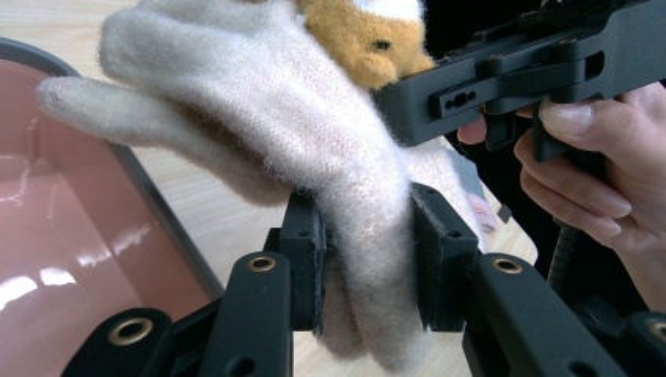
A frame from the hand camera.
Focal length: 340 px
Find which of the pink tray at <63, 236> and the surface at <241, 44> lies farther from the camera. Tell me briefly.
The pink tray at <63, 236> is more distant.
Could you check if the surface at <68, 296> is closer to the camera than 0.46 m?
Yes.
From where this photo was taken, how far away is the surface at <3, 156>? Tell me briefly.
The camera is 0.221 m from the surface at <3, 156>.
